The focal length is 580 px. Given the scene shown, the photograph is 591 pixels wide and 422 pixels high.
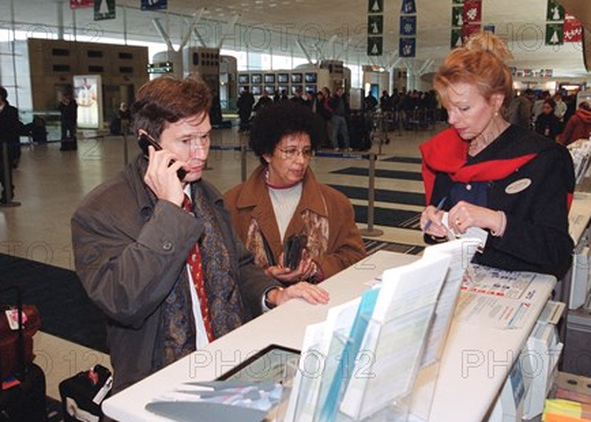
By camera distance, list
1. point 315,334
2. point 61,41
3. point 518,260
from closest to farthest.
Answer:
1. point 315,334
2. point 518,260
3. point 61,41

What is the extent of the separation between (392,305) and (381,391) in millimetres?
192

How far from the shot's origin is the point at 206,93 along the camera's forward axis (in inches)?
84.4

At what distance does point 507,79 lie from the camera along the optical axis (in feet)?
7.19

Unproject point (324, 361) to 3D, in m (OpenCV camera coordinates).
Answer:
(0.05, 0.28, 1.08)

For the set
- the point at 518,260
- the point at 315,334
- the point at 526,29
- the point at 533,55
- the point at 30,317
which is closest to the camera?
the point at 315,334

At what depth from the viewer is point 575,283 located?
2.91 meters

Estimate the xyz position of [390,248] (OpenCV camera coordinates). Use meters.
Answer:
(1.07, 0.42, 6.52)

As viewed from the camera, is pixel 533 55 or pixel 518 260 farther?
pixel 533 55

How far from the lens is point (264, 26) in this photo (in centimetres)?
2812

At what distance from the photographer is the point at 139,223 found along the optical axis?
1929mm

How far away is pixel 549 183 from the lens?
2.11 metres

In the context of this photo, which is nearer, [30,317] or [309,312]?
[309,312]

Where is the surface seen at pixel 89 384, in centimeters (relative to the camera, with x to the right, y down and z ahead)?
(-100, 85, 290)

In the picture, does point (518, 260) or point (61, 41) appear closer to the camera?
point (518, 260)

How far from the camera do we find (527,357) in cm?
186

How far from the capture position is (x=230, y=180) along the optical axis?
37.6ft

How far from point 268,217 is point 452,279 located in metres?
1.92

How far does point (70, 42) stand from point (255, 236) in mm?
19956

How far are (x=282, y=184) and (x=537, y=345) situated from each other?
1.65 metres

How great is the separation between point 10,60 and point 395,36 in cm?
3229

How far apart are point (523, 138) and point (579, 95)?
2925 cm

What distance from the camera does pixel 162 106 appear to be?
6.75ft
